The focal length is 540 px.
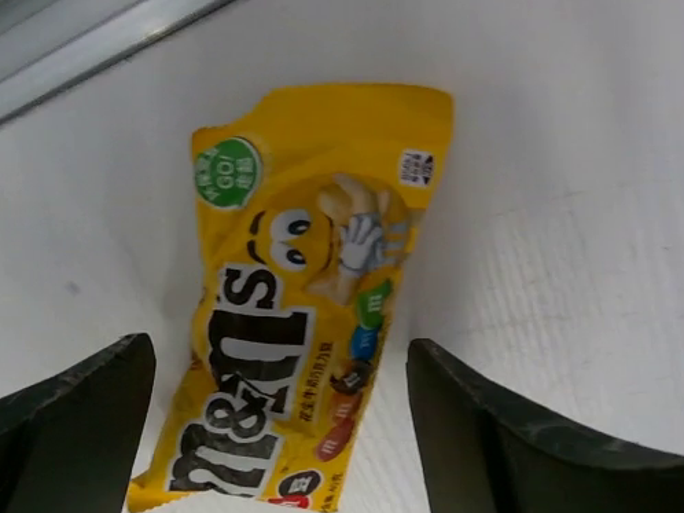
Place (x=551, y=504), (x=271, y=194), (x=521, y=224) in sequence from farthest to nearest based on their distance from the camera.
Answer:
(x=521, y=224) → (x=271, y=194) → (x=551, y=504)

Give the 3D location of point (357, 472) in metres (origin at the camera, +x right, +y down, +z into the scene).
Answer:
(0.005, 0.069, 0.170)

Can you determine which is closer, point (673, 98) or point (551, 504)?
point (551, 504)

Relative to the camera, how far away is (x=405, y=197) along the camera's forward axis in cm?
12.4

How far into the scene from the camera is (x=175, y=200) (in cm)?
14.4

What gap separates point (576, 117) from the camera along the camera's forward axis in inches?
5.20

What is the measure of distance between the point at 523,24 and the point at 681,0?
3.2cm

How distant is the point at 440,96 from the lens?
126 millimetres

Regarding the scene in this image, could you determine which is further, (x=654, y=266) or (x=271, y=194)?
(x=654, y=266)

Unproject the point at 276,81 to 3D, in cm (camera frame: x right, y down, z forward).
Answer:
(-1.6, -4.2, 13.2)

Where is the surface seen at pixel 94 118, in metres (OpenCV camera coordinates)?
(-0.065, -0.036, 0.138)

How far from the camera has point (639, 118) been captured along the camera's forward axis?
0.431 feet

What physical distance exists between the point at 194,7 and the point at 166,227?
5.6 centimetres

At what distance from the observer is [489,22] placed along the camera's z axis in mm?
126

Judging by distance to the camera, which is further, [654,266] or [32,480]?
[654,266]

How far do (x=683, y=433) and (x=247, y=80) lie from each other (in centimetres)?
15.5

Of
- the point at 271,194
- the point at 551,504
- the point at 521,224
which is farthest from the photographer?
the point at 521,224

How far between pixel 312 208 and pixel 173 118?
4.7cm

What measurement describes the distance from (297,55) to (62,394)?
9.1cm

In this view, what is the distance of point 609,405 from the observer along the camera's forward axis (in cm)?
15.6

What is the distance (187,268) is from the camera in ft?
0.492

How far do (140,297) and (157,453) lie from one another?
0.045 m

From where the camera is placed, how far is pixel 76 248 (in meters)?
0.150
